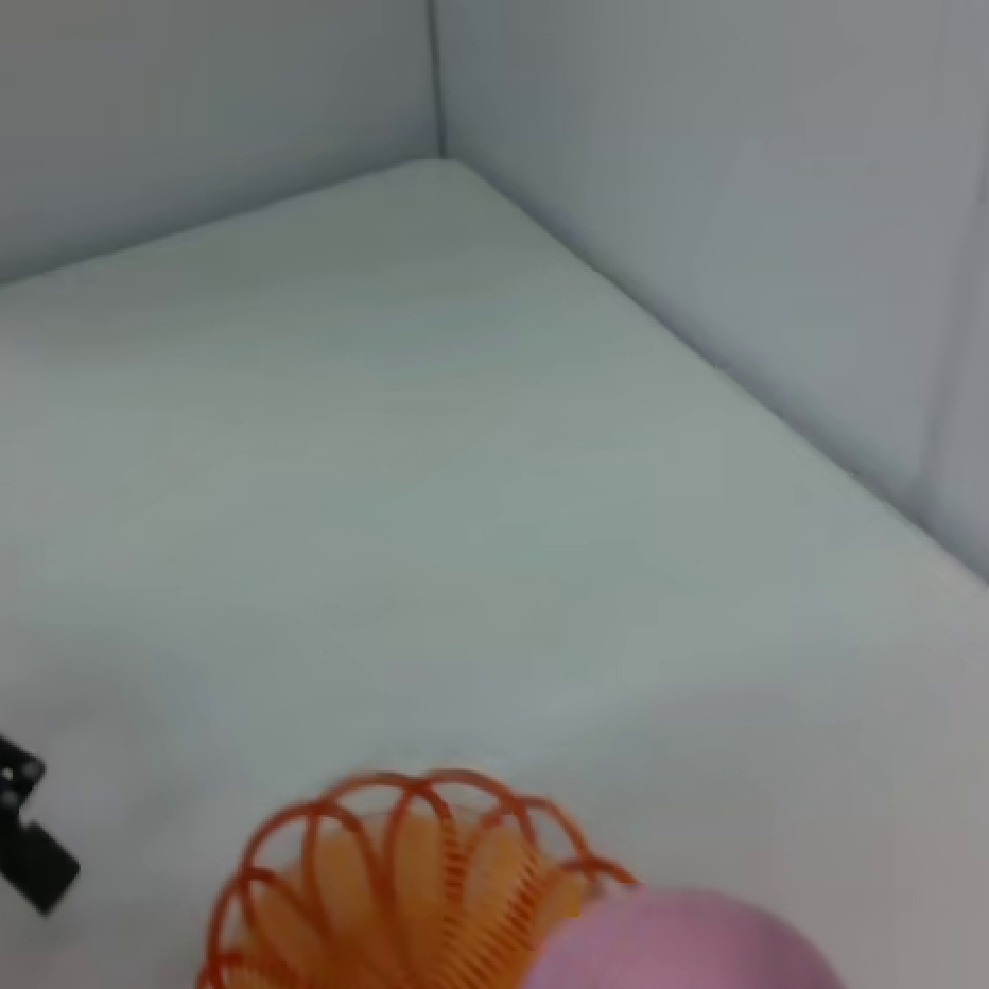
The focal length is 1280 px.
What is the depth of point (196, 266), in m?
0.707
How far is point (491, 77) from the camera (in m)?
0.698
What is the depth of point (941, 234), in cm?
44.7
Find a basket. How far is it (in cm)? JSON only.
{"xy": [414, 892], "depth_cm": 38.3}
